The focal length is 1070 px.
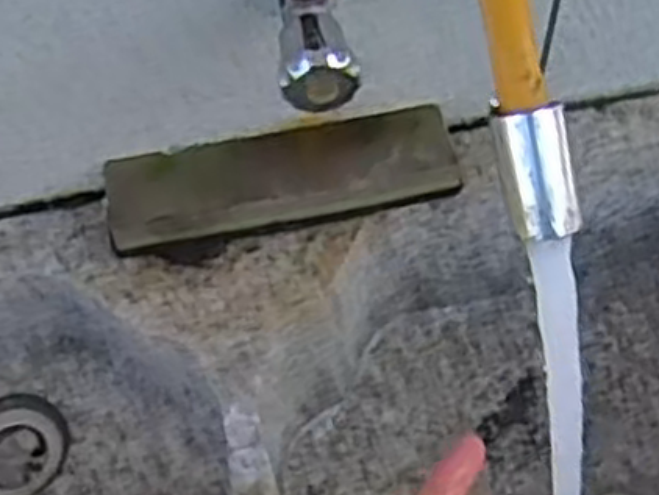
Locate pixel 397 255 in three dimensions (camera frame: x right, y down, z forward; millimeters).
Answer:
(45, 5, 705)

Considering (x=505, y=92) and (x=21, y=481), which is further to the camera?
(x=21, y=481)

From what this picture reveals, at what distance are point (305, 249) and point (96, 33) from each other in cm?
17.2

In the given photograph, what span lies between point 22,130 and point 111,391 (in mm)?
179

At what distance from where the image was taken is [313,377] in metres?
0.702

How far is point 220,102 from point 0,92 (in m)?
0.114

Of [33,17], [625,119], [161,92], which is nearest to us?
[33,17]

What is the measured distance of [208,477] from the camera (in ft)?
2.135

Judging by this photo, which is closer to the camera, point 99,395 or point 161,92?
point 161,92

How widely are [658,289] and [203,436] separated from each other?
0.365 m

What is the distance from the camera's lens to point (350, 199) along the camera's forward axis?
61.7 centimetres

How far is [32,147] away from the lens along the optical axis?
0.610m

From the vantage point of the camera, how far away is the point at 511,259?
76.4 centimetres

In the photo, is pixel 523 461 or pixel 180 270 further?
pixel 523 461

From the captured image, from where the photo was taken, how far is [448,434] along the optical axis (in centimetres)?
77.7

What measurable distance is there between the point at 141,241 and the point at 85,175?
5.6 cm

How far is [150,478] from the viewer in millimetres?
657

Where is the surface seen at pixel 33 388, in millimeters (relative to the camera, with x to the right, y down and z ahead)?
(-183, 88, 688)

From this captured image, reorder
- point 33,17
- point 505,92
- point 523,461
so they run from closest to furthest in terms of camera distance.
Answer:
point 505,92, point 33,17, point 523,461

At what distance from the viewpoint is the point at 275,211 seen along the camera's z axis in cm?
62.1

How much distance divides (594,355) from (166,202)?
13.85 inches

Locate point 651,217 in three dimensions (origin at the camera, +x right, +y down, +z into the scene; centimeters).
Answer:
(22.8, -2.1, 74.4)

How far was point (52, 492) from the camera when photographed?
66.0 centimetres
